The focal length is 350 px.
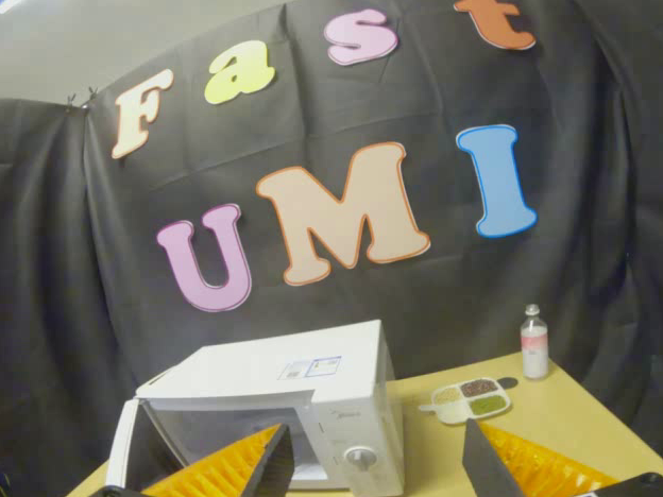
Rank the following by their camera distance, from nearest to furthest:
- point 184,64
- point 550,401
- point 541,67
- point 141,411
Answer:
point 141,411 < point 550,401 < point 541,67 < point 184,64

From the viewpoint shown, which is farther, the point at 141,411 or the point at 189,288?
the point at 189,288

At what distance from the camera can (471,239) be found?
2.530 feet

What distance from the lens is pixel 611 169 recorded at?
649 millimetres

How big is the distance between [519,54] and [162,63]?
1.123 metres

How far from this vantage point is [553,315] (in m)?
0.743

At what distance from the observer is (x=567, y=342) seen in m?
0.738

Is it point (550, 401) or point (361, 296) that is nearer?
point (550, 401)

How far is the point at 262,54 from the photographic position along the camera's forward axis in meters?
0.837

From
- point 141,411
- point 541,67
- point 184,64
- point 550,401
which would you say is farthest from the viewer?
point 184,64

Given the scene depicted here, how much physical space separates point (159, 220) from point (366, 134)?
0.639 meters

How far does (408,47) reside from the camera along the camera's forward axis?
0.750m

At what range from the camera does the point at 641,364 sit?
1.975 feet

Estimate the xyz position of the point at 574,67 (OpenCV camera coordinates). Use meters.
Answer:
(0.619, -0.592, 0.620)

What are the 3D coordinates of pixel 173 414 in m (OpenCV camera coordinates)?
(-0.311, 0.341, 0.526)

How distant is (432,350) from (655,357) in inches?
25.66

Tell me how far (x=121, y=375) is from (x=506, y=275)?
1234mm

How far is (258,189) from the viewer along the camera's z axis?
2.809 ft

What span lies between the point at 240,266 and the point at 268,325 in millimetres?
193

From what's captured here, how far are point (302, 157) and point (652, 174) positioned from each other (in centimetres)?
90.2

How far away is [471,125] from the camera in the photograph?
29.08 inches

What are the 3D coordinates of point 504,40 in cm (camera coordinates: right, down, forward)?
(43.4, -66.7, 67.7)

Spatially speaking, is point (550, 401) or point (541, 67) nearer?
point (550, 401)
